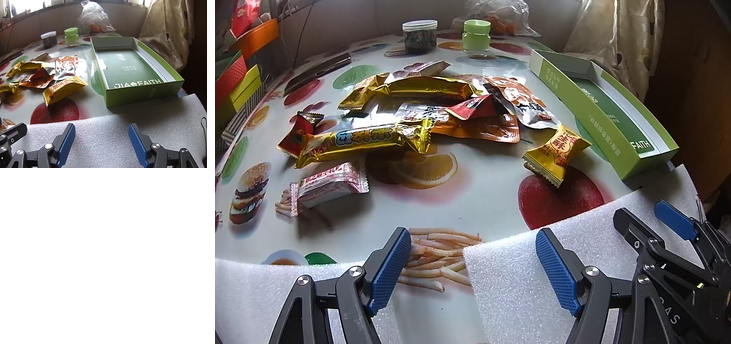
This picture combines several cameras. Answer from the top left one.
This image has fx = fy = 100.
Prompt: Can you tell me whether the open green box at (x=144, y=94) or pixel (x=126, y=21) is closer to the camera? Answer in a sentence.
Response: The closer one is the open green box at (x=144, y=94).

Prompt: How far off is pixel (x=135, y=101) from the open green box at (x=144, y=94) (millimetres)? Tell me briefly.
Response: Around 18 millimetres, point to point.

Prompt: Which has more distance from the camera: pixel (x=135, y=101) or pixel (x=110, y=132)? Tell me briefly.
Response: Looks like pixel (x=135, y=101).

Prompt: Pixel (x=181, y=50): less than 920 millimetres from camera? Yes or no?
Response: yes

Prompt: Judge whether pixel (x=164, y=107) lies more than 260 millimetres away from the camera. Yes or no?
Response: no

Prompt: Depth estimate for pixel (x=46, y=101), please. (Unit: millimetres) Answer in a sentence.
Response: The depth is 145 millimetres.

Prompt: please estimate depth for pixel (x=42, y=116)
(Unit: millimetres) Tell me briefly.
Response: 135 millimetres from the camera.

